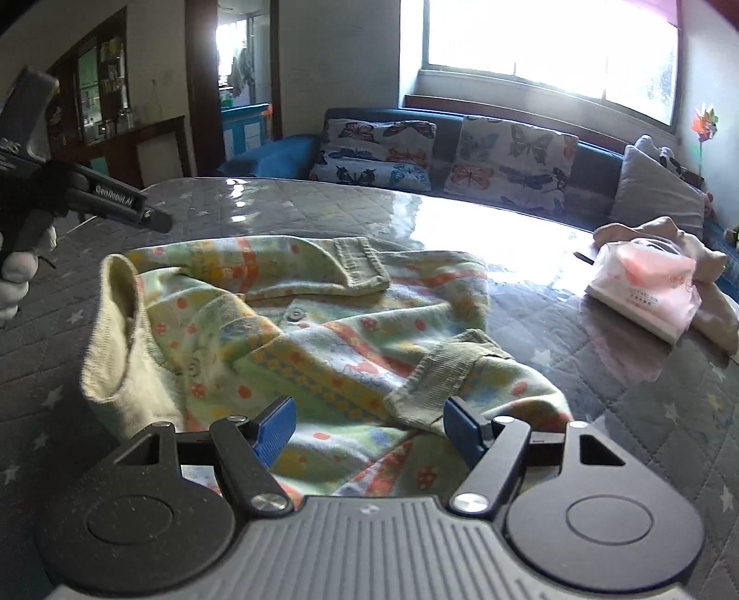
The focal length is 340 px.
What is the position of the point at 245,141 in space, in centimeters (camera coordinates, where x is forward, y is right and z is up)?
(303.4, -128.6, 184.0)

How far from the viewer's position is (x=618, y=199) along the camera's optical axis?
1.333 metres

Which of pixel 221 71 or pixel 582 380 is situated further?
pixel 221 71

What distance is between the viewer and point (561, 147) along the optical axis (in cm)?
135.4

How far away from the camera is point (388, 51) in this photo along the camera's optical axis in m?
1.514

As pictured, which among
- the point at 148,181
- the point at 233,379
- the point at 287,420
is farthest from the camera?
the point at 148,181

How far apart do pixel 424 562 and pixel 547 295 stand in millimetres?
328

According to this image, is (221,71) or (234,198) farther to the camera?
(221,71)

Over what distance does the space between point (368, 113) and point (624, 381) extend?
1.898 m

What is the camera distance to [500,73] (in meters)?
1.916

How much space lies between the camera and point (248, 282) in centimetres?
29.6

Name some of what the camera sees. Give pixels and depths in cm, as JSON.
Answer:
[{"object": "pink tissue pack", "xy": [647, 286], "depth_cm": 25.6}, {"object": "grey star-quilted table", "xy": [647, 393], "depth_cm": 20.9}, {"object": "ribbed cuff", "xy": [444, 374], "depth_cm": 17.7}, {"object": "blue sofa", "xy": [277, 153], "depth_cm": 143.4}]

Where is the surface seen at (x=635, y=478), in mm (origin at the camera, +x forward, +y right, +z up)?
(52, 57, -34)

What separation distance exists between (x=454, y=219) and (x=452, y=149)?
54.76 inches

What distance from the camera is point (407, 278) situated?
0.325m

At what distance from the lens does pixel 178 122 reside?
6.865 ft

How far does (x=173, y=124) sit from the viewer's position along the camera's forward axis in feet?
6.843

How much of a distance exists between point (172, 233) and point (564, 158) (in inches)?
67.45
